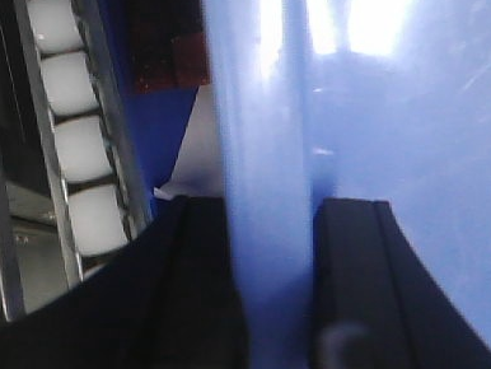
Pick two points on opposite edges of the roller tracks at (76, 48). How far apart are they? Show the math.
Physical span ≈ 4.1 cm
Opposite edges: (27, 58), (106, 43)
Span in the image = √((106 - 27)² + (58 - 43)²) = 80 px
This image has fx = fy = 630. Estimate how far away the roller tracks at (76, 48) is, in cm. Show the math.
Distance from the camera = focal length · physical span / span in the image = 630 · 4.1 / 80 = 32.3 cm
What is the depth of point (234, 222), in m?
0.094
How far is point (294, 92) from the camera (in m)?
0.093
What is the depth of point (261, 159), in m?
0.094
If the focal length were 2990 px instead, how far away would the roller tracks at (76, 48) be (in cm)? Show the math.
Distance from the camera = focal length · physical span / span in the image = 2990 · 4.1 / 80 = 153.2 cm
